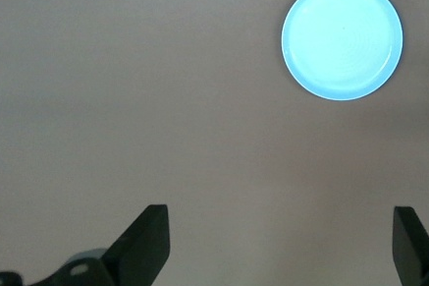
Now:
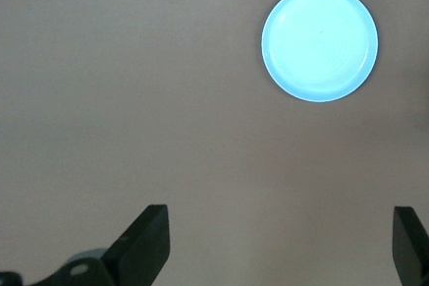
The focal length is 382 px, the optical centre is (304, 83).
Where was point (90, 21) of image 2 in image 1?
[110, 11]
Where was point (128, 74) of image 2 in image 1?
[146, 65]
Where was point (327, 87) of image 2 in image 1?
[348, 85]
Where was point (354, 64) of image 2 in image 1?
[377, 62]
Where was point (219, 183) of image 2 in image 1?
[235, 178]
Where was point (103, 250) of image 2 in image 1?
on the gripper
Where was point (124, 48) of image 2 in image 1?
[142, 39]
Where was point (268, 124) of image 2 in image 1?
[286, 120]
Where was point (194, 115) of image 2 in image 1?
[212, 109]
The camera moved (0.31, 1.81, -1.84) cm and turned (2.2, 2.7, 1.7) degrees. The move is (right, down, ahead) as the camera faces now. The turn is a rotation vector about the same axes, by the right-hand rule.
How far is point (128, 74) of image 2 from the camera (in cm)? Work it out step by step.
Same point in image 1: (146, 65)
Lens distortion: small
Without the rotation = (146, 65) rotated by (-2.2, -2.7, -1.7) degrees = (124, 85)
Parallax in y = 85 - 74 = 11 px
Pixels from centre = 85 - 83 = 2 px
Depth = (focal length * move down - pixels from centre * move ahead) / parallax = (382 * 1.81 - 2 * (-1.84)) / 11 = (691.42 - (-3.68)) / 11 = 695.1 / 11 = 63.2 cm
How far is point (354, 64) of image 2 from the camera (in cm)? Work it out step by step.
Same point in image 1: (377, 62)
Lens distortion: small
Without the rotation = (377, 62) rotated by (-2.2, -2.7, -1.7) degrees = (358, 75)
Parallax in y = 75 - 64 = 11 px
Pixels from centre = 75 - 83 = -8 px
Depth = (focal length * move down - pixels from centre * move ahead) / parallax = (382 * 1.81 - (-8) * (-1.84)) / 11 = (691.42 - 14.72) / 11 = 676.7 / 11 = 61.5 cm
